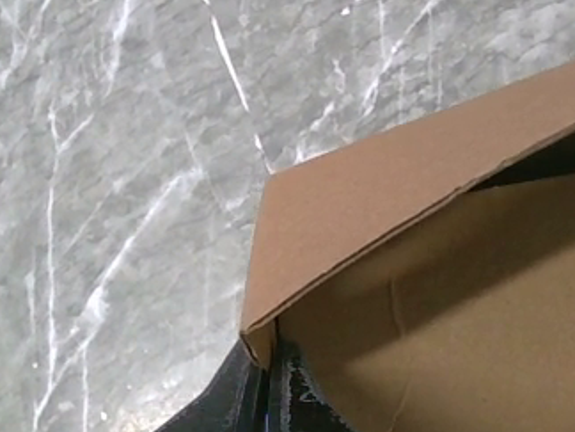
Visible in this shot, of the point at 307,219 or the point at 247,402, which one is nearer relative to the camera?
the point at 247,402

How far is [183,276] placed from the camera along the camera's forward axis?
36.6 centimetres

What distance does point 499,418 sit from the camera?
0.458ft

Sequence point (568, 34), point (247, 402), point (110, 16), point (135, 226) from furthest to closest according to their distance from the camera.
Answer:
point (110, 16)
point (135, 226)
point (568, 34)
point (247, 402)

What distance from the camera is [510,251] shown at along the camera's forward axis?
152mm

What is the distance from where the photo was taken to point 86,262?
15.07 inches

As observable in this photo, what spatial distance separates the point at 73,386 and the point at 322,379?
255 millimetres

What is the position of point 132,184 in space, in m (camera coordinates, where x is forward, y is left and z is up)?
(0.388, 0.086, 0.017)

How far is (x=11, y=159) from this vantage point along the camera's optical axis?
41.3cm

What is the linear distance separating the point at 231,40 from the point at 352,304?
0.900ft

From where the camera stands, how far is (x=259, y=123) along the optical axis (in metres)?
0.38

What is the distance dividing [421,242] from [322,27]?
0.830ft

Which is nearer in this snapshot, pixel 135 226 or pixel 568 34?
pixel 568 34

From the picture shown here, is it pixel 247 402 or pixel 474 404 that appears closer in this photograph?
pixel 247 402

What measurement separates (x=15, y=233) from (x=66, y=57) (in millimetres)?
109

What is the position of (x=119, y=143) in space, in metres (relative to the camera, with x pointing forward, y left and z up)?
(0.397, 0.094, 0.040)

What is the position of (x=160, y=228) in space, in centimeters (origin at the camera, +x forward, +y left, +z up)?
(37.7, 6.8, -0.7)

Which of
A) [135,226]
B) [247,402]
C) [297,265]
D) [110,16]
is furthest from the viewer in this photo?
[110,16]

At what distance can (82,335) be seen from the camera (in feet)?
1.22

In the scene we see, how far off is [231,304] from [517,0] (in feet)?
0.70

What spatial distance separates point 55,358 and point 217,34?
0.20 m

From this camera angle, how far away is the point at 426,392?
14.4cm

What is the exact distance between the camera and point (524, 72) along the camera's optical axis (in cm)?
35.1
